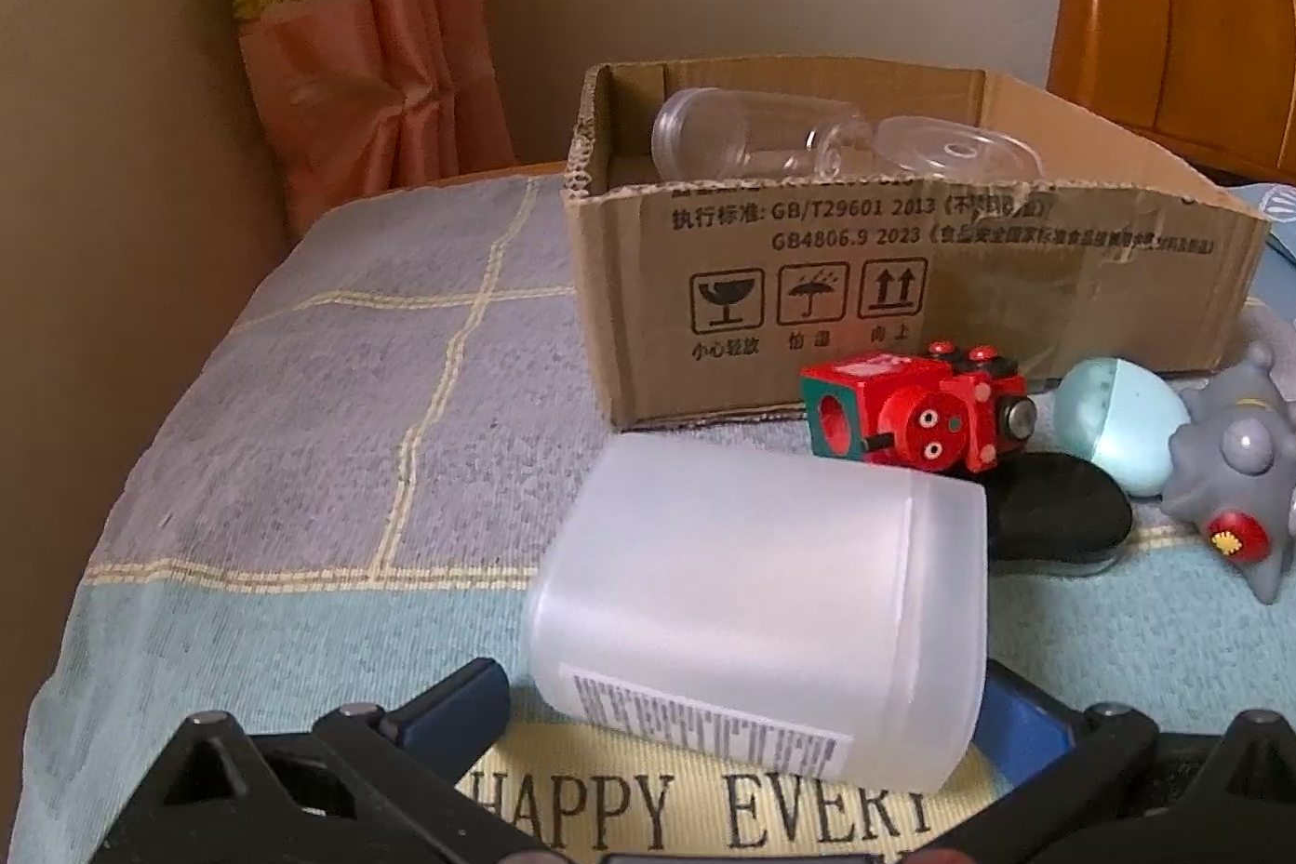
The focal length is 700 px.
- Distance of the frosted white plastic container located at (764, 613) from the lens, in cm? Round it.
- 12 centimetres
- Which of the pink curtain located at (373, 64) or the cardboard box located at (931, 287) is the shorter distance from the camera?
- the cardboard box
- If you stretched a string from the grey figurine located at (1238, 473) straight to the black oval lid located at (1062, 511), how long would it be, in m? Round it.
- 0.05 metres
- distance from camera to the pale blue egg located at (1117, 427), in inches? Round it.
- 7 inches
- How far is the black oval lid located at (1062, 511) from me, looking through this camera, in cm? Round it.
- 18 centimetres
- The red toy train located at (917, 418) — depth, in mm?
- 161 millimetres
